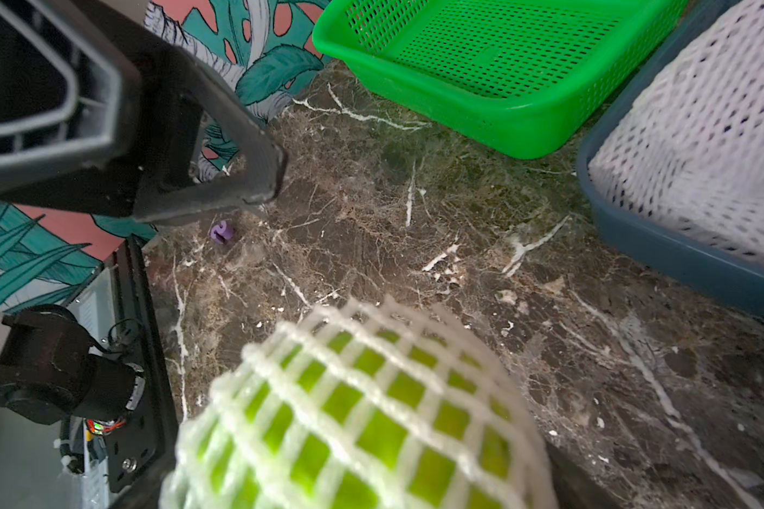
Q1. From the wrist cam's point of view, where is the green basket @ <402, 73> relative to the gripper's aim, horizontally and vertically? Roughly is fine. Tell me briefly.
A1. Just 41 millimeters to the right and 77 millimeters up.

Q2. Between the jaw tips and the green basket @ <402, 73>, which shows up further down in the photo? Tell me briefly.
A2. The jaw tips are further down in the photo.

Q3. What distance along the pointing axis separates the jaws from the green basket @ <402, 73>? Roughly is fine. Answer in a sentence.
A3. That'd be 312 millimeters.

